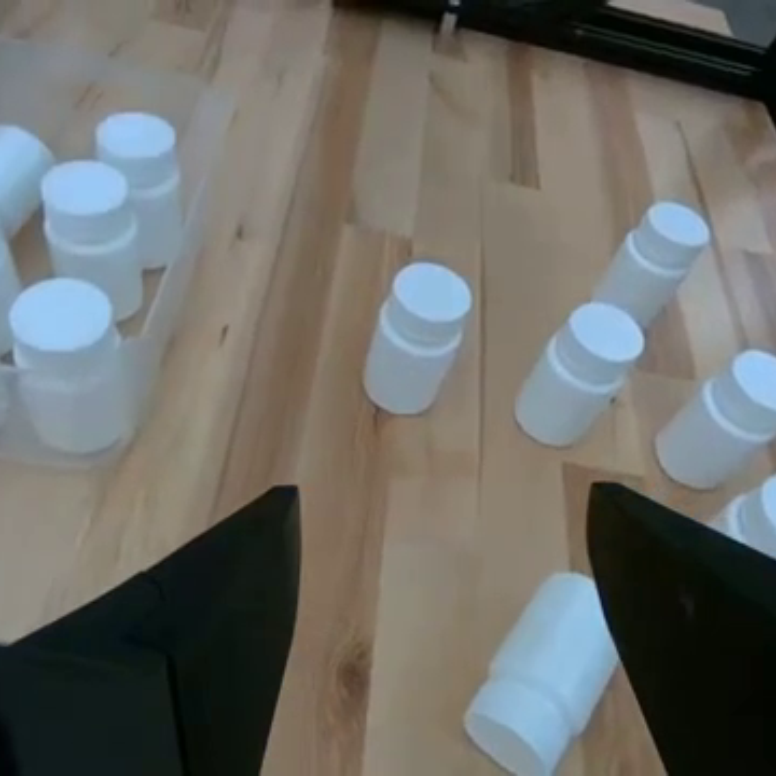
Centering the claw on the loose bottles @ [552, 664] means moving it 49 mm to the right and 122 mm down.
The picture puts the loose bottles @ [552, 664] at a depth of 252 mm.
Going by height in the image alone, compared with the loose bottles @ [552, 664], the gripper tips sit higher.
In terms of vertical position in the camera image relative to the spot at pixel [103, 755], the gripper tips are further up.
